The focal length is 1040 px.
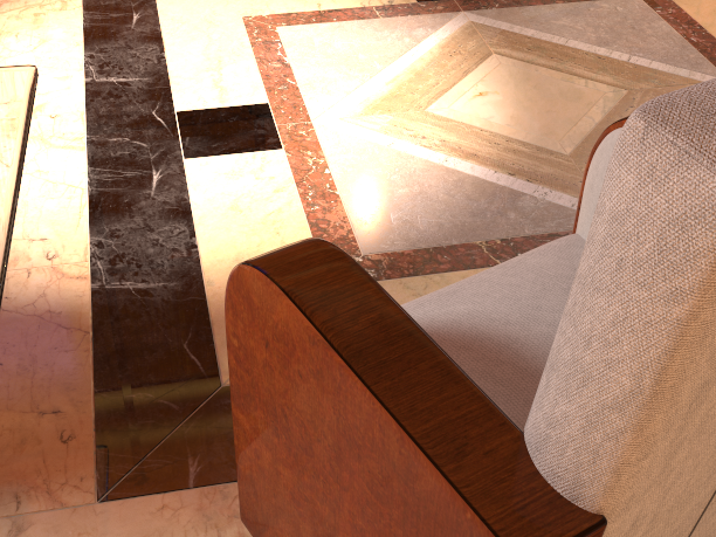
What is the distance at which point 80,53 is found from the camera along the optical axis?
2.94 meters

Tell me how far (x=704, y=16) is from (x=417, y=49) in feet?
3.03

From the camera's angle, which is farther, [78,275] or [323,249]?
[78,275]

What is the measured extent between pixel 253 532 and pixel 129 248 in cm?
86

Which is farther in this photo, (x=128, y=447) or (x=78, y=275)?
(x=78, y=275)

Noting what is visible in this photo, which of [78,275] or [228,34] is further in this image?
[228,34]

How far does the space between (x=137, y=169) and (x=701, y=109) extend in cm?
188

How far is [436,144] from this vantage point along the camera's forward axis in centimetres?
257

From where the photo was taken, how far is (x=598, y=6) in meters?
3.25

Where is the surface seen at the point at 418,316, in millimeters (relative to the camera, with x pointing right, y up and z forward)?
(85, -68, 1467)

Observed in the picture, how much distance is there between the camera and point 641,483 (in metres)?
0.93

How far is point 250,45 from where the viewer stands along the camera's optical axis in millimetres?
2997

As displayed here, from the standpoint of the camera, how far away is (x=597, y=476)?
0.91 meters

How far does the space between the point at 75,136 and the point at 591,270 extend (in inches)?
78.2

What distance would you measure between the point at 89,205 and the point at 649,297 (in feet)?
5.79

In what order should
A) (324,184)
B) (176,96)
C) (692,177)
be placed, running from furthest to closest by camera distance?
(176,96) > (324,184) > (692,177)

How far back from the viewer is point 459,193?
7.85 ft

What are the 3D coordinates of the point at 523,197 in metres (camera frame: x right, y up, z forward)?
(0.38, 0.16, 2.38)

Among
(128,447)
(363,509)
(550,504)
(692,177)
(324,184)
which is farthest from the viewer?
(324,184)

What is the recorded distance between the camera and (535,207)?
2351 mm

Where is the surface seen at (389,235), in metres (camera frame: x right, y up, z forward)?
(0.07, 0.07, 2.26)

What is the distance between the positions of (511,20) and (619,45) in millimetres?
334

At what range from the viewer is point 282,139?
257 cm
